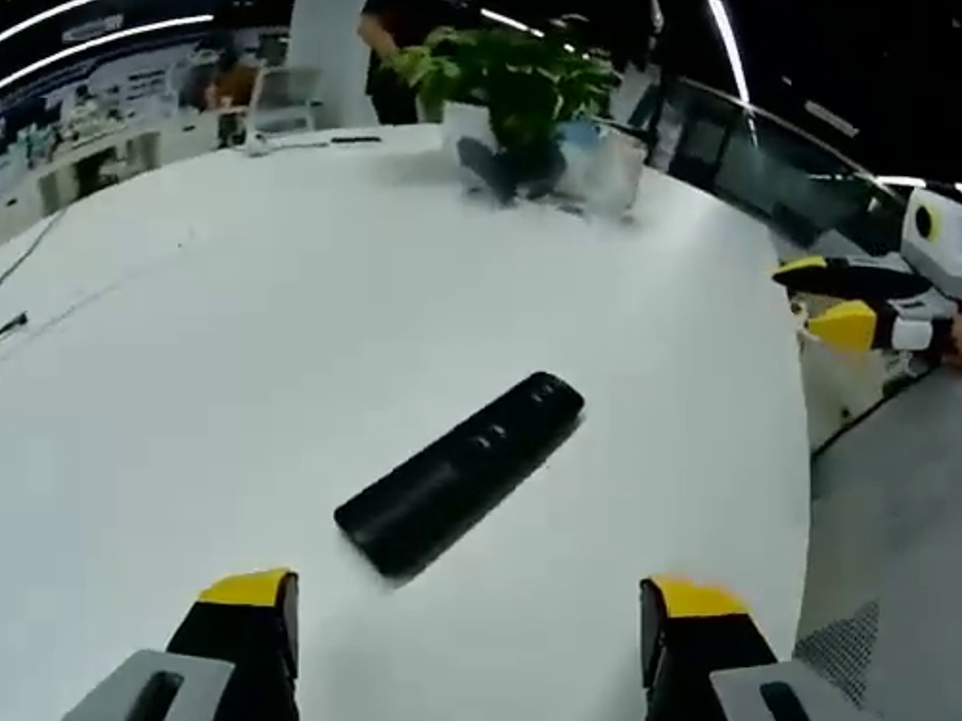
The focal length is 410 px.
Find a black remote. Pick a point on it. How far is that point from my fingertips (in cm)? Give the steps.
Where the fingertips would meet: at (469, 533), depth ≈ 12.4 cm
Black remote: at (409, 514), depth ≈ 16.2 cm
Ahead = object depth - fingertip depth = 16.2 - 12.4 = 3.8 cm
Right of the fingertips ≈ -2.6 cm
Down from the fingertips ≈ 0.7 cm
Total distance = √(ahead² + right² + down²) = √(3.8² + (-2.6)² + 0.7²) = 4.7 cm
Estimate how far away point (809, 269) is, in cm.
21.9
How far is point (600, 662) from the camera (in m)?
0.133
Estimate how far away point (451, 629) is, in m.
0.139
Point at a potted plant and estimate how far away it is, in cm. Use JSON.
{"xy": [527, 83], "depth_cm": 49.2}
